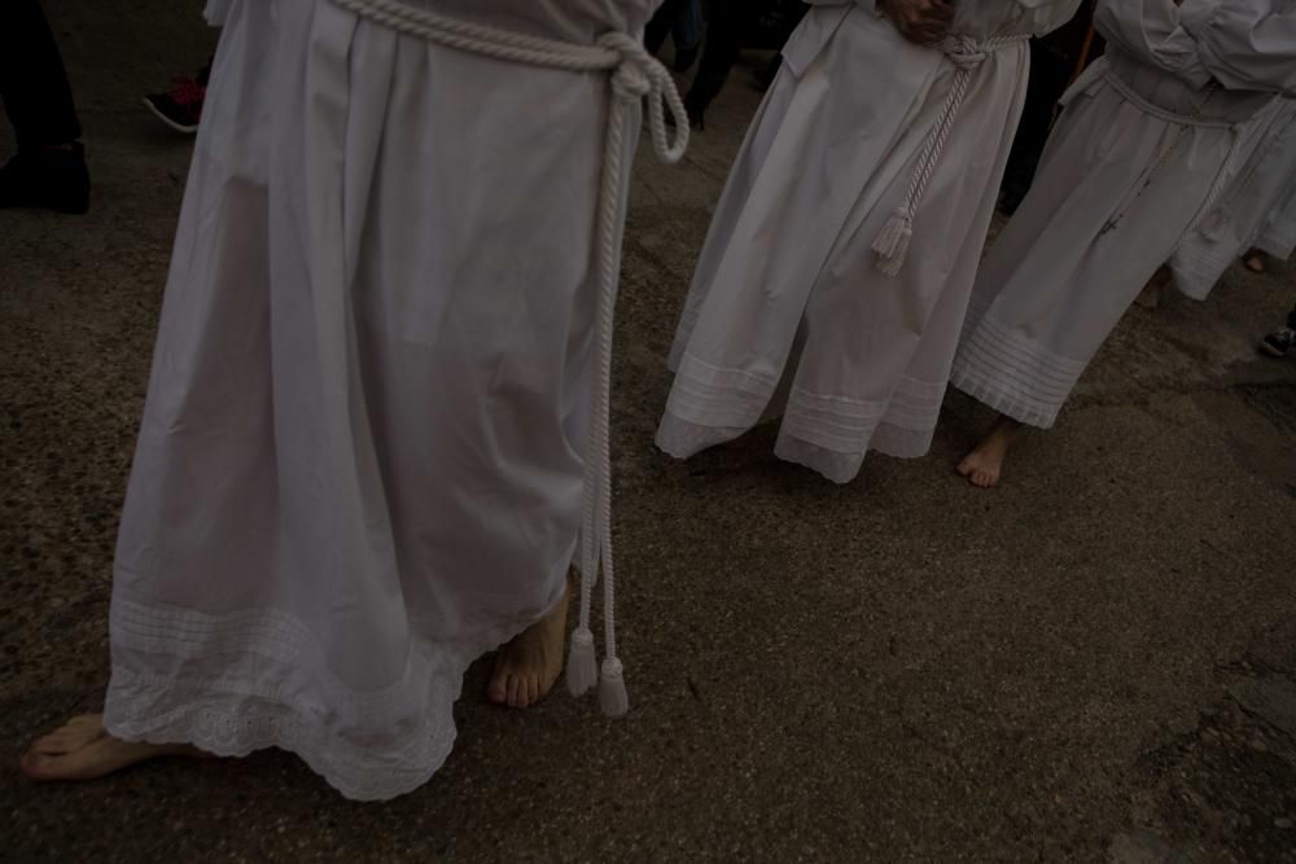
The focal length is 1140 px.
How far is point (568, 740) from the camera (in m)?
1.827
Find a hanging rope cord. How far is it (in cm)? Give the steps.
Location: (936, 145)
Edge pixels: (881, 270), (983, 39)
Apparent size = sqrt((983 - 881)^2 + (270 - 39)^2) = 253 px
Physical size ≈ 47.3 cm
Distance = focal length * physical size / apparent size = 1140 * 47.3 / 253 = 213.1 cm
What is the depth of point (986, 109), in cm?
216.8
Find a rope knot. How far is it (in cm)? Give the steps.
Location: (655, 88)
Edge pixels: (614, 31), (683, 157)
Apparent size = sqrt((683 - 614)^2 + (157 - 31)^2) = 144 px
Physical size ≈ 17.2 cm
Distance = focal length * physical size / apparent size = 1140 * 17.2 / 144 = 136.2 cm
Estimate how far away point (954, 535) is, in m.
2.558
